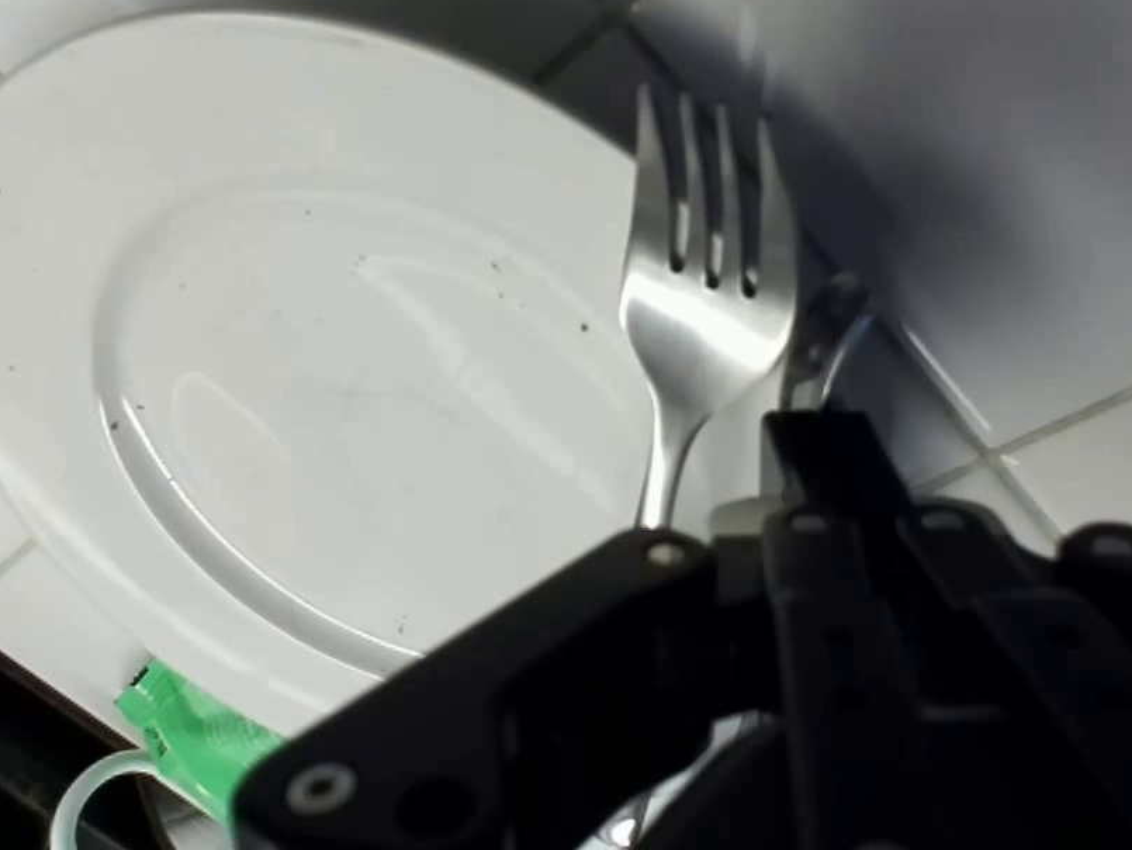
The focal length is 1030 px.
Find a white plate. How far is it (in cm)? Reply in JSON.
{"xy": [274, 235], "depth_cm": 20.0}
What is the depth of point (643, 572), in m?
0.115
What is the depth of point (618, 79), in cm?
17.8
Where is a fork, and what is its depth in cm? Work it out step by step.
Location: (706, 310)
Edge pixels: (620, 304), (793, 319)
Size in the image = sqrt((793 - 620)^2 + (319 - 304)^2) = 174 px
Real size ≈ 2.7 cm
Depth = focal length * real size / size in the image = 1030 * 2.7 / 174 = 16.0 cm
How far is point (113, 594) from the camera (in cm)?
26.5
